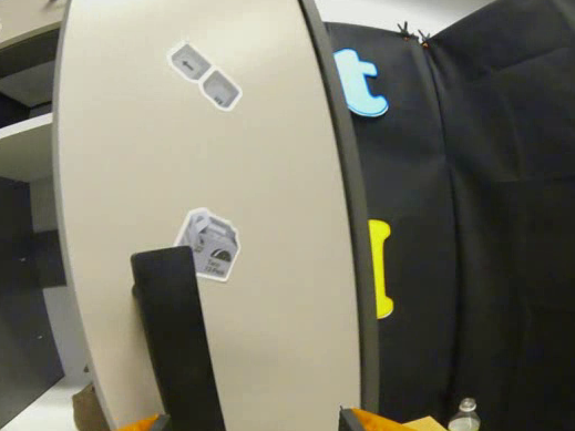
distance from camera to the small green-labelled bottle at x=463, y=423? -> 53.0 cm.
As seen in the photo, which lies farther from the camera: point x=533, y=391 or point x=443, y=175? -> Point x=443, y=175.
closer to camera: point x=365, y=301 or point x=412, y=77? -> Point x=365, y=301.
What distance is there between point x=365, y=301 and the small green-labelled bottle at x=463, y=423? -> 49.3 cm.
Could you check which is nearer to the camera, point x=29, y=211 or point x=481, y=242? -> Point x=29, y=211.
